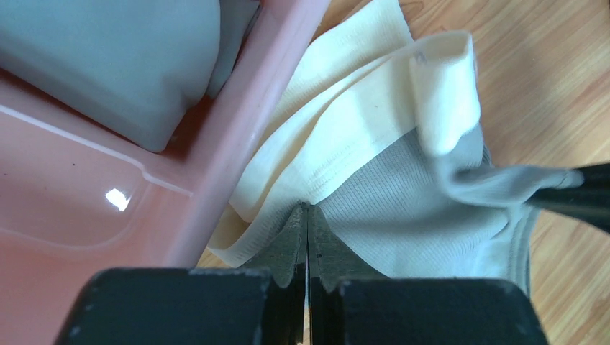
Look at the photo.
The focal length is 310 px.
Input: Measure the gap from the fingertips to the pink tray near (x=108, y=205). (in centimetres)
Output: 8.3 cm
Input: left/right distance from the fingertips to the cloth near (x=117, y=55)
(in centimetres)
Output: Left by 4.4 cm
